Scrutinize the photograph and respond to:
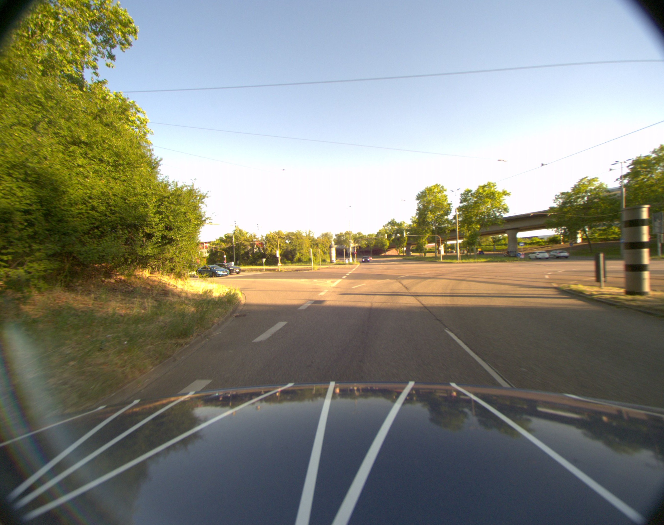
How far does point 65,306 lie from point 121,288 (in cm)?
283

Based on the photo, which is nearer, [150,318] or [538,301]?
[150,318]

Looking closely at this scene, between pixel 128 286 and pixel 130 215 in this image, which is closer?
pixel 130 215

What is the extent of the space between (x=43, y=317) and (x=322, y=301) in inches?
284

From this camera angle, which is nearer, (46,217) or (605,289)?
(46,217)

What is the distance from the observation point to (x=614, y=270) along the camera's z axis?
15090mm

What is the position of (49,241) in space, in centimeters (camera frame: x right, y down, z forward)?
(-609, -44, 508)

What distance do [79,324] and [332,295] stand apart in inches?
307

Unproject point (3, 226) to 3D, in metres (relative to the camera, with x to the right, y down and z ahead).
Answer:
(-6.00, -0.65, 4.31)

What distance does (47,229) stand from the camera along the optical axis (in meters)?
4.97

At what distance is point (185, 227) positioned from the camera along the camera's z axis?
361 inches

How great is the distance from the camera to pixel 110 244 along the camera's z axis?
6.20 m

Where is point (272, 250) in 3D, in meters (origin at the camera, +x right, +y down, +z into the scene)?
(-20.06, -4.15, 79.00)

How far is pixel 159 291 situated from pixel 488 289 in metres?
13.1

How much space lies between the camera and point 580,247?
62.7 m

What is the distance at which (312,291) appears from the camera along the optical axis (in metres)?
12.6

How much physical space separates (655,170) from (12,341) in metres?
67.7

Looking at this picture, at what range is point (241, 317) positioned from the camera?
763 cm

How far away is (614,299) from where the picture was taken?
6301 millimetres

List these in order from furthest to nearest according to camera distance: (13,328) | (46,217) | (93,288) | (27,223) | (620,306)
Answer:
(93,288)
(620,306)
(46,217)
(27,223)
(13,328)

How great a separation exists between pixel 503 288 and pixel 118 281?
1526 cm

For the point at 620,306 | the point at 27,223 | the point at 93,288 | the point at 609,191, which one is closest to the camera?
the point at 27,223

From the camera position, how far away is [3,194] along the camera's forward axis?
4.18m
